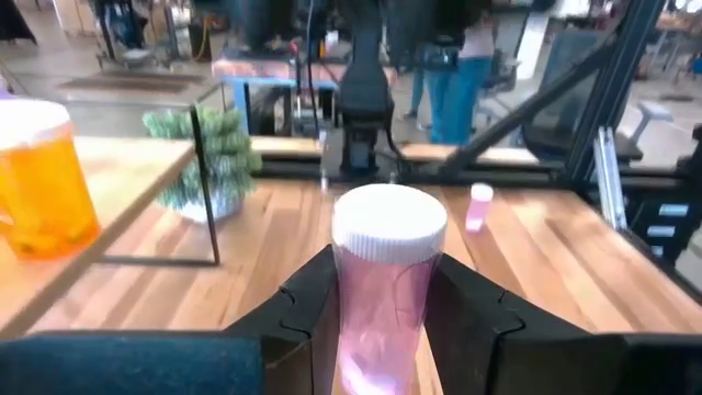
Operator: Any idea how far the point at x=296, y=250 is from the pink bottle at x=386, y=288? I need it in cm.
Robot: 35.0 centimeters
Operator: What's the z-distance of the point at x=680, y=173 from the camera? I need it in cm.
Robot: 61.6 centimeters
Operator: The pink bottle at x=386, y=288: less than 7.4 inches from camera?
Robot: yes
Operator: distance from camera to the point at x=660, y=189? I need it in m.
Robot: 0.580 meters
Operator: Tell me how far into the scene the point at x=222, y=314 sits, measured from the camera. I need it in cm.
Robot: 34.0 centimeters
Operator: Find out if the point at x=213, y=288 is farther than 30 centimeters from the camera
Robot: yes
